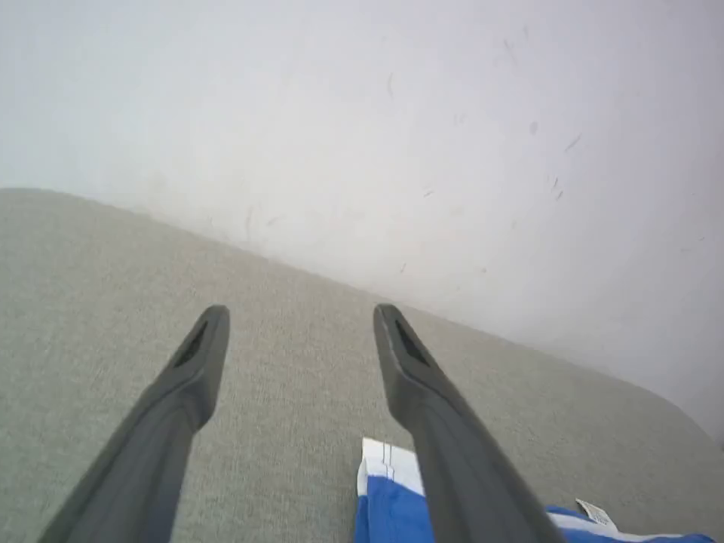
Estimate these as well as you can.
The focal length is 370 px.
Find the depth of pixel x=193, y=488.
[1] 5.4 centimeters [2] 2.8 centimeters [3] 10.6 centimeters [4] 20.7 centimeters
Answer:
4
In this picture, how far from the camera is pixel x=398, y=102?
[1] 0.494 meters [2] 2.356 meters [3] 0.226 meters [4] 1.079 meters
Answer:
1
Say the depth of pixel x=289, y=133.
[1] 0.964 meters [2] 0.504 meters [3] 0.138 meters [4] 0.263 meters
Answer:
2
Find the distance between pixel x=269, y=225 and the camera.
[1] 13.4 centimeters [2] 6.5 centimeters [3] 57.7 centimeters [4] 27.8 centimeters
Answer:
3
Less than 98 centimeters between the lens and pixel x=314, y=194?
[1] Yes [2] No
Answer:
1
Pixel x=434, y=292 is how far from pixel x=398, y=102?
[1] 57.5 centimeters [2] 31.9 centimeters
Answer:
2
